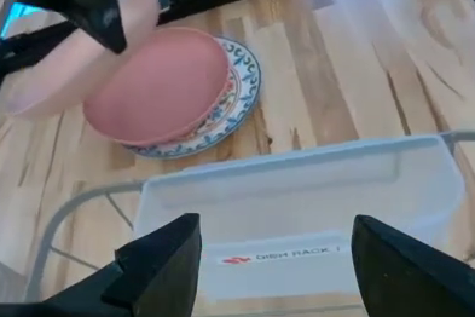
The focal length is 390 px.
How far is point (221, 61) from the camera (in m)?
0.526
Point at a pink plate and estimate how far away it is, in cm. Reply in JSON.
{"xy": [157, 99], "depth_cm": 54.6}
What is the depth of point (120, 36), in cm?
31.0
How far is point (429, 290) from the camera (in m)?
0.069
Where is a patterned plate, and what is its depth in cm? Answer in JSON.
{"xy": [238, 101], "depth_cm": 48.5}
